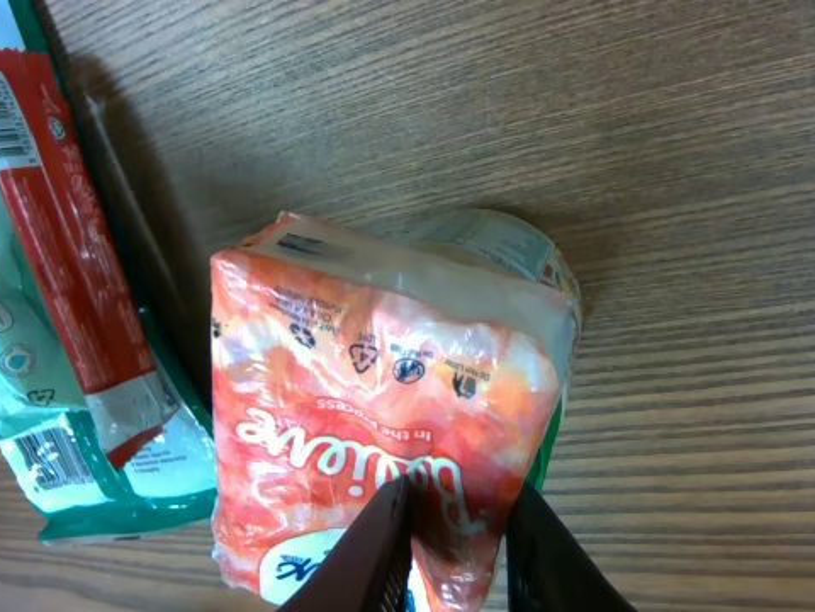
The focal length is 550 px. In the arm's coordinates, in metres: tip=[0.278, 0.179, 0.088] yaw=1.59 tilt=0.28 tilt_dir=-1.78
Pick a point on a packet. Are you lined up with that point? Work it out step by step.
Packet: at (389, 349)
Going straight down, the gripper lands at: (457, 507)
Gap right in the image ≈ -0.009 m
Gap up in the image ≈ 0.031 m
Image right, in the arm's axes = (cos(yaw), sin(yaw)) = (cos(1.59), sin(1.59)) = (-0.019, 1.000)
Image up, in the arm's axes = (-sin(yaw), cos(yaw)) = (-1.000, -0.019)
Move = gap right × image right + gap up × image up = -0.009 × (-0.019, 1.000) + 0.031 × (-1.000, -0.019) = (-0.031, -0.010) m
New position = tip + move = (0.278, 0.179) + (-0.031, -0.010) = (0.247, 0.169) m
Length of the move = √((-0.031)² + (-0.010)²) = 0.033 m
Lined up (within 0.02 m)? 0.033 ≥ 0.02, so no
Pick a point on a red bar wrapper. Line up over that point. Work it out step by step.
Red bar wrapper: at (12, 102)
Going straight down, the gripper lands at: (457, 507)
Gap right in the image ≈ -0.178 m
Gap up in the image ≈ 0.064 m
Image right, in the arm's axes = (cos(yaw), sin(yaw)) = (cos(1.59), sin(1.59)) = (-0.019, 1.000)
Image up, in the arm's axes = (-sin(yaw), cos(yaw)) = (-1.000, -0.019)
Move = gap right × image right + gap up × image up = -0.178 × (-0.019, 1.000) + 0.064 × (-1.000, -0.019) = (-0.061, -0.179) m
New position = tip + move = (0.278, 0.179) + (-0.061, -0.179) = (0.217, 0.000) m
Length of the move = √((-0.061)² + (-0.179)²) = 0.189 m
Lined up already (within 0.02 m)? 0.189 ≥ 0.02, so no
